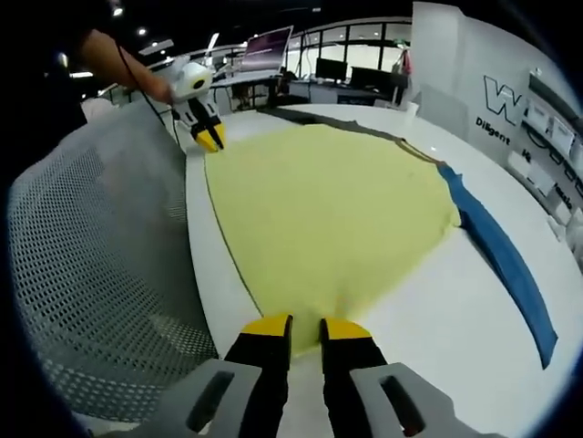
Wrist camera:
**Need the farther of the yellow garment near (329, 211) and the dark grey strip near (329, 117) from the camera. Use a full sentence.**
Depth comparison of the yellow garment near (329, 211) and the dark grey strip near (329, 117): the farther is the dark grey strip.

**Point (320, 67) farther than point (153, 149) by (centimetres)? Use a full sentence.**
The front-to-back separation from point (153, 149) back to point (320, 67) is 188.3 centimetres.

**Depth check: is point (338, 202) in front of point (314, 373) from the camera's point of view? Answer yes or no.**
no

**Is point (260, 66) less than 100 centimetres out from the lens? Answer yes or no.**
yes

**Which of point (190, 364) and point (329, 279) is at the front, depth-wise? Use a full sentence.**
Of point (190, 364) and point (329, 279), the one in front from the camera's view is point (190, 364).

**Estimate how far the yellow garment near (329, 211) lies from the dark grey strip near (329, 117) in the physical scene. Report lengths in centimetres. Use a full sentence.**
The distance from the dark grey strip near (329, 117) to the yellow garment near (329, 211) is 44.3 centimetres.

